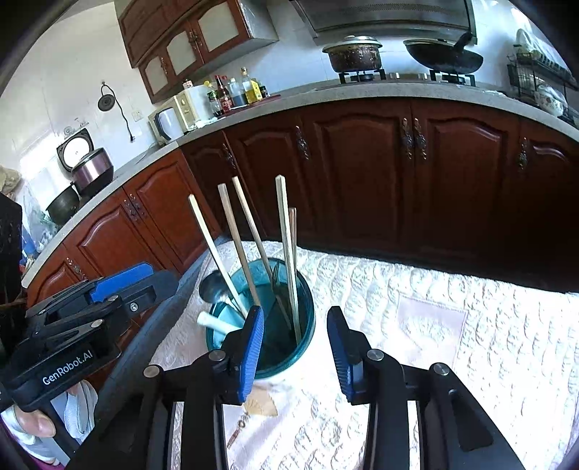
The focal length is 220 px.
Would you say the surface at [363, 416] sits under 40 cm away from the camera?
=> yes
